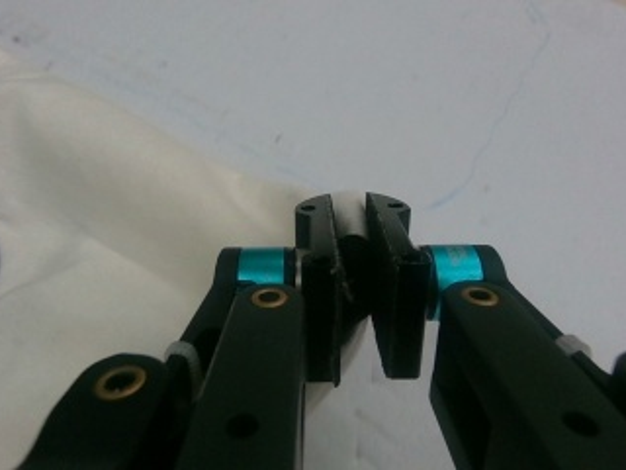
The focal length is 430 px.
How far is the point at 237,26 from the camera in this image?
22.4 cm

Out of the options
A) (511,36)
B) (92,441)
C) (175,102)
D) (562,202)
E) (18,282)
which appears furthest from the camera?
(511,36)

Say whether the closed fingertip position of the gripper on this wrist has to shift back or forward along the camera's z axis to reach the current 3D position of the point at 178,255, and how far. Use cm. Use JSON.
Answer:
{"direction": "forward", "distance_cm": 3.5}

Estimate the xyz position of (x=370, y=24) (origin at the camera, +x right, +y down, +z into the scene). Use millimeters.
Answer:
(31, -113, 227)

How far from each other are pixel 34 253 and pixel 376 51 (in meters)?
0.177

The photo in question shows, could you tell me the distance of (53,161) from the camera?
15.9 cm

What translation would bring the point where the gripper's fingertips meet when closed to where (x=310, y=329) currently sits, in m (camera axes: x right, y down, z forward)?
(-0.008, 0.012, -0.028)

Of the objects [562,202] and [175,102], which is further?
[175,102]

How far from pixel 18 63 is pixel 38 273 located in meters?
0.116

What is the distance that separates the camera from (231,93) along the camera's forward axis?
197mm

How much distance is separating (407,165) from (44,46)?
19.3cm

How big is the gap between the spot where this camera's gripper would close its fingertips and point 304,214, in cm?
1.7

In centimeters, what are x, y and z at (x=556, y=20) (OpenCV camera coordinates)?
(13.3, -11.7, 23.2)

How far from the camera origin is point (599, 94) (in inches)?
7.94

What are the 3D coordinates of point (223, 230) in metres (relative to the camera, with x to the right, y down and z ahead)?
(-0.031, -0.002, 0.147)

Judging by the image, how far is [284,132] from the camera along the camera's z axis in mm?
185

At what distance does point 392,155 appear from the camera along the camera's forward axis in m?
0.179

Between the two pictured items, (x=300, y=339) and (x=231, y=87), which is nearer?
(x=300, y=339)

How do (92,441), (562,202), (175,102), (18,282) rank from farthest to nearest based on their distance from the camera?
(175,102), (562,202), (18,282), (92,441)

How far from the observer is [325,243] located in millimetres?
89

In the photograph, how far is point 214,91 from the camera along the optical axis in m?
0.197

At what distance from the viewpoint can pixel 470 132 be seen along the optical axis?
187mm

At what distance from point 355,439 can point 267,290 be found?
2.81 inches

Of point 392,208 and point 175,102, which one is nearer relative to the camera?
point 392,208

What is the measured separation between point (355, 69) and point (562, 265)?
127mm

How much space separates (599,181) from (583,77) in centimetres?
6.6

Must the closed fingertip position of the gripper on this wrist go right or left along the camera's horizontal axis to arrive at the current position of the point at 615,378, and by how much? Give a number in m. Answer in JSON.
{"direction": "right", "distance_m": 0.036}
